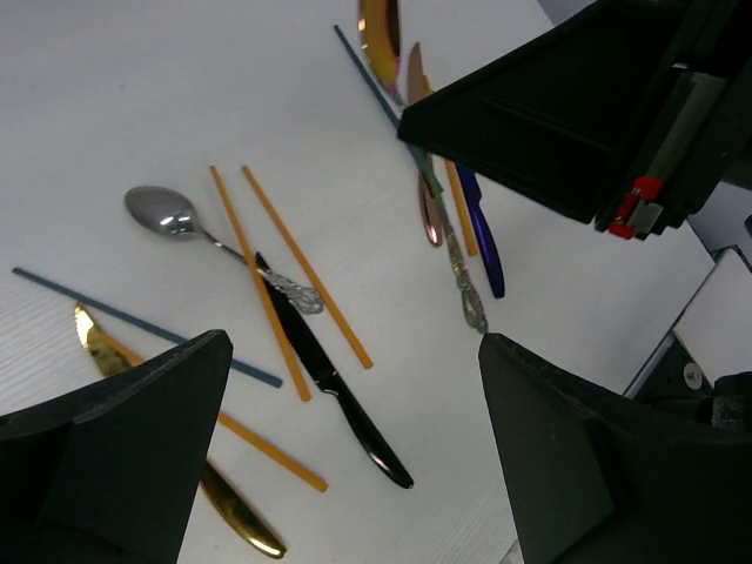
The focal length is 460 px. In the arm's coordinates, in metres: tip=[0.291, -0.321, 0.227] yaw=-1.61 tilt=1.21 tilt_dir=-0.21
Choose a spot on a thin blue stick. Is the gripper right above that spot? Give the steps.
Thin blue stick: pixel (141, 323)
Going straight down, the gripper lands at: (248, 388)
Gap right in the image ≈ -0.075 m
Gap up in the image ≈ 0.039 m
Image right, in the arm's axes = (cos(yaw), sin(yaw)) = (cos(-1.61), sin(-1.61)) = (-0.039, -0.999)
Image up, in the arm's axes = (-sin(yaw), cos(yaw)) = (0.999, -0.039)
Move = gap right * image right + gap up * image up = -0.075 * (-0.039, -0.999) + 0.039 * (0.999, -0.039) = (0.042, 0.073) m
New position = tip + move = (0.291, -0.321) + (0.042, 0.073) = (0.333, -0.248) m
Distance to move = sqrt(0.042^2 + 0.073^2) = 0.084 m
Lined up (within 0.02 m)? 0.084 >= 0.02, so no
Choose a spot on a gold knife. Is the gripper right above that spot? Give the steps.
Gold knife: pixel (241, 517)
Going straight down, the gripper lands at: (248, 388)
Gap right in the image ≈ 0.002 m
Gap up in the image ≈ -0.085 m
Image right, in the arm's axes = (cos(yaw), sin(yaw)) = (cos(-1.61), sin(-1.61)) = (-0.039, -0.999)
Image up, in the arm's axes = (-sin(yaw), cos(yaw)) = (0.999, -0.039)
Move = gap right * image right + gap up * image up = 0.002 * (-0.039, -0.999) + (-0.085) * (0.999, -0.039) = (-0.085, 0.001) m
New position = tip + move = (0.291, -0.321) + (-0.085, 0.001) = (0.206, -0.320) m
Distance to move = sqrt((-0.085)^2 + 0.001^2) = 0.085 m
Lined up (within 0.02 m)? 0.085 >= 0.02, so no
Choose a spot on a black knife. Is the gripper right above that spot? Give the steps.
Black knife: pixel (335, 394)
Going straight down, the gripper lands at: (248, 388)
Gap right in the image ≈ 0.064 m
Gap up in the image ≈ -0.001 m
Image right, in the arm's axes = (cos(yaw), sin(yaw)) = (cos(-1.61), sin(-1.61)) = (-0.039, -0.999)
Image up, in the arm's axes = (-sin(yaw), cos(yaw)) = (0.999, -0.039)
Move = gap right * image right + gap up * image up = 0.064 * (-0.039, -0.999) + (-0.001) * (0.999, -0.039) = (-0.003, -0.064) m
New position = tip + move = (0.291, -0.321) + (-0.003, -0.064) = (0.288, -0.385) m
Distance to move = sqrt((-0.003)^2 + (-0.064)^2) = 0.064 m
Lined up (within 0.02 m)? 0.064 >= 0.02, so no
